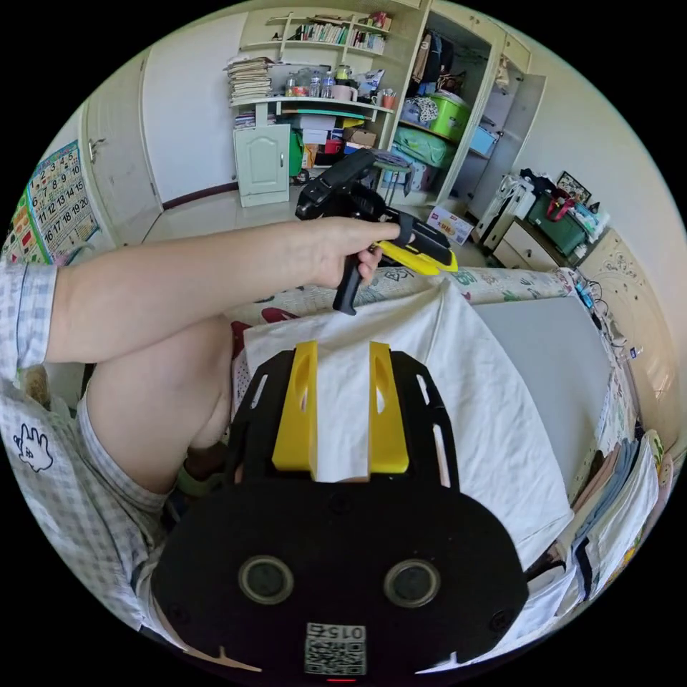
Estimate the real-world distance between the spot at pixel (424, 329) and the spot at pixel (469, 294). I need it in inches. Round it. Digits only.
9
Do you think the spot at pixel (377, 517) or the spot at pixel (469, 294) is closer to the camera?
spot at pixel (377, 517)
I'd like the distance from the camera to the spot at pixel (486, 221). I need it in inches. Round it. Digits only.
58
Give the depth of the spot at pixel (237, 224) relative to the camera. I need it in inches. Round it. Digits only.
56
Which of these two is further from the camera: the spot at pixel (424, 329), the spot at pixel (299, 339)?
spot at pixel (424, 329)
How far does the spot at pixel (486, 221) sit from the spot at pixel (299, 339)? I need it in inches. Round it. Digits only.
89
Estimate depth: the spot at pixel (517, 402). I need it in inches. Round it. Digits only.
12
